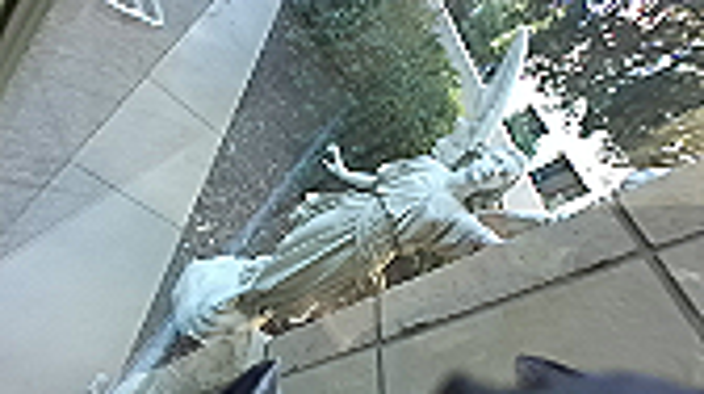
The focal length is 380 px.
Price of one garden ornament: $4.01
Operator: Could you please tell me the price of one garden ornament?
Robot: The price of one garden ornament is $4.01.
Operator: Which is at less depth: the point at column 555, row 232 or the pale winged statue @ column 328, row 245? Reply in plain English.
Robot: The point at column 555, row 232 is closer to the camera.
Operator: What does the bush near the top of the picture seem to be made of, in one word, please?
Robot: Leaves
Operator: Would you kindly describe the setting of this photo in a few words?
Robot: Outdoors, by paving and greenery
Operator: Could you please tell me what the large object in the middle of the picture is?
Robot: It is a pale statue of a winged figure.
